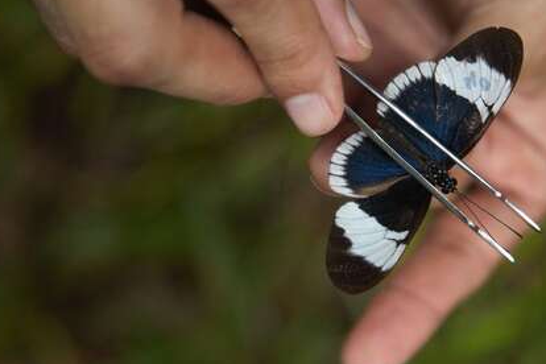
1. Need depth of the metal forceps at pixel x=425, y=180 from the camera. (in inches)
Looks like 11.7 in.
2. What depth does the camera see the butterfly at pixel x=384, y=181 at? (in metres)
0.305 m.
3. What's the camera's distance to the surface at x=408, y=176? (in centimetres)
Roughly 30.5 cm.
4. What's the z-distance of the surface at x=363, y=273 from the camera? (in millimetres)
I'd estimate 296 mm.
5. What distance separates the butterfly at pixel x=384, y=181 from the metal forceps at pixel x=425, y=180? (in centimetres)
1.2 cm or so.
